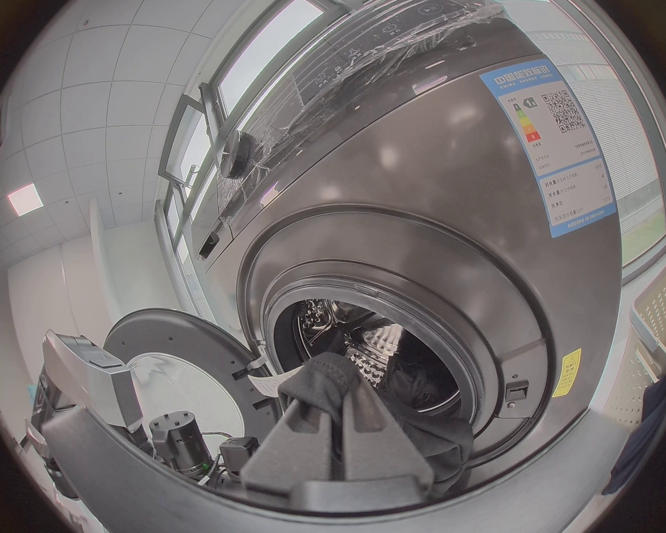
I want the one farther from the camera, the spot at pixel (x=181, y=186) or the spot at pixel (x=166, y=234). Answer in a sentence. -> Between the spot at pixel (x=181, y=186) and the spot at pixel (x=166, y=234), the object deeper in the scene is the spot at pixel (x=166, y=234).
Along the viewing direction, how far away is the spot at pixel (x=196, y=160)? Answer in a sentence. -> The spot at pixel (x=196, y=160) is at a depth of 1674 millimeters.
Depth of the spot at pixel (x=396, y=375) from the viewer? Answer in a sentence. -> The camera's distance to the spot at pixel (x=396, y=375) comes out to 365 millimeters.
Is the spot at pixel (x=424, y=370) located more distant from the camera compared to the spot at pixel (x=227, y=251)? Reply YES or NO. -> YES.
the spot at pixel (x=216, y=210) further than 100 millimeters from cam
Reply YES or NO. -> YES.
Could you work out the distance between the spot at pixel (x=227, y=251) and the spot at pixel (x=166, y=234)? Answer in a sentence. -> A string stretched from the spot at pixel (x=227, y=251) to the spot at pixel (x=166, y=234) would measure 3814 millimeters.
